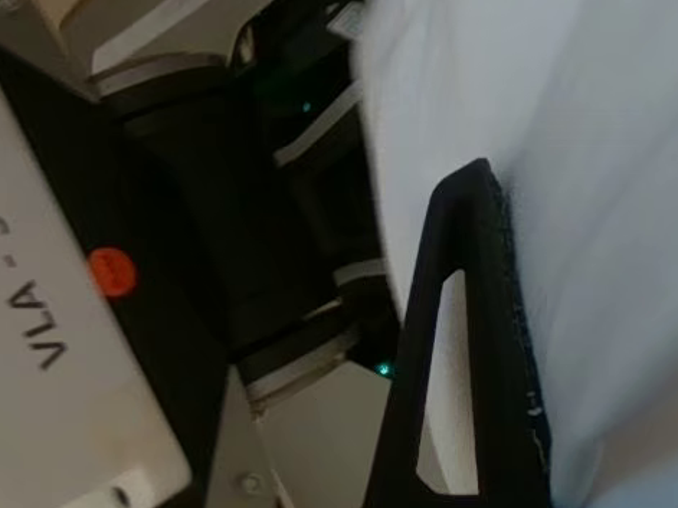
Input: The surface at x=43, y=246 is how far from the camera? (Unit: centimetres)
Output: From the lens, the surface at x=43, y=246 is about 38.3 cm away.
Input: Work out whether the surface at x=337, y=28 or the surface at x=150, y=442 is the more distant one.
Output: Measured from the camera, the farther of the surface at x=337, y=28 and the surface at x=150, y=442 is the surface at x=337, y=28.
Input: Work out how far the surface at x=41, y=148 is from the camera's viewpoint. (Unit: centimetres)
Output: The range from the camera to the surface at x=41, y=148 is 39.9 cm.
Input: Quick check: how far is the surface at x=43, y=246 from the surface at x=150, y=442? (Unit: centimetres)
Output: A straight line from the surface at x=43, y=246 to the surface at x=150, y=442 would be 8.8 cm long.
Input: Let me know the depth of the surface at x=46, y=266. (Unit: centimetres)
Output: The z-distance from the camera to the surface at x=46, y=266 is 38.0 cm.
